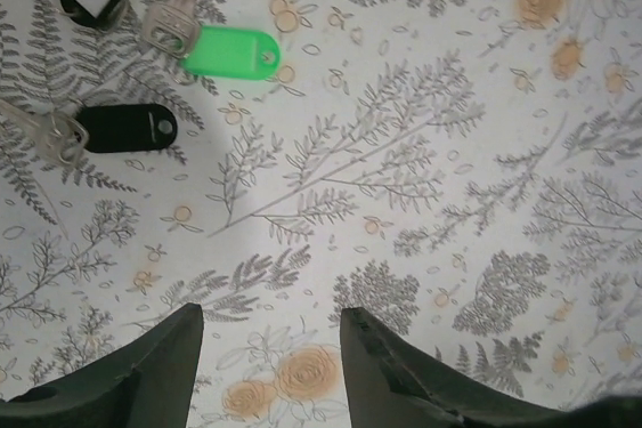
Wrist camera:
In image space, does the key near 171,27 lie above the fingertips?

Yes.

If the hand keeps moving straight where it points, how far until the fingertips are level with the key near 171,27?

That'd be 130 mm.

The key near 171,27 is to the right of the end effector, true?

no

